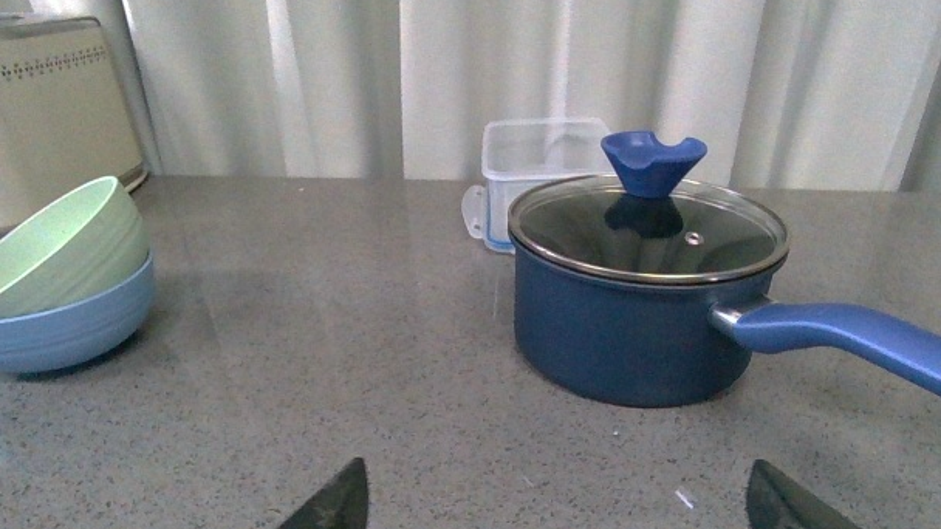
Question: Along the direction of approach, how far does the pale green bowl at pixel (84, 243) lie ahead of the tips? Report lengths in metres. Round it. Return JSON.
Answer: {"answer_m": 0.25}

Question: Along the direction of approach, how far does the blue bowl at pixel (67, 336) lie ahead of the tips? Report lengths in metres. Round it. Return JSON.
Answer: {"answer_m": 0.24}

Question: The blue bowl at pixel (67, 336), relative to the gripper: left side or right side? Return JSON.
Answer: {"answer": "left"}

